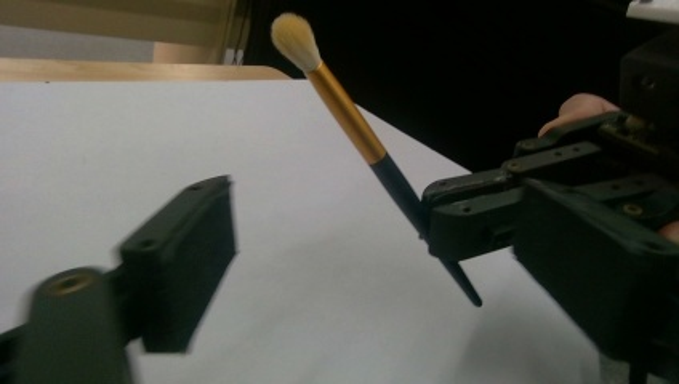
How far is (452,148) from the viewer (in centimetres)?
115.2

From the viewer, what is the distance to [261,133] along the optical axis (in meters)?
0.383

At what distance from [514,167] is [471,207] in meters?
0.037

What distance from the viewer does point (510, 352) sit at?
0.248 meters

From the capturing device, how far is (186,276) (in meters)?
0.076

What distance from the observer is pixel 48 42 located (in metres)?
1.704

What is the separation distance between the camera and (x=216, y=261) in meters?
0.091

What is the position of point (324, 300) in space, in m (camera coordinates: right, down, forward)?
(-0.010, 0.071, 0.227)

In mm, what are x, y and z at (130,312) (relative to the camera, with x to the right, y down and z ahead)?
(-42, 24, 70)

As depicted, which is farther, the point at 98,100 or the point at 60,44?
the point at 60,44

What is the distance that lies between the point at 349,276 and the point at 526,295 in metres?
0.175

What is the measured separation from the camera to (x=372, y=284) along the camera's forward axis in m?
0.255

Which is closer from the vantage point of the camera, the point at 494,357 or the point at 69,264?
the point at 69,264

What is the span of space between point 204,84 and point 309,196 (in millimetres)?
231

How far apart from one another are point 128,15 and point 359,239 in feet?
5.210

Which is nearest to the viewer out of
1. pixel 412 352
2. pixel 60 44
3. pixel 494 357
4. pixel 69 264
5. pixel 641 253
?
pixel 641 253

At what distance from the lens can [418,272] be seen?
11.22 inches
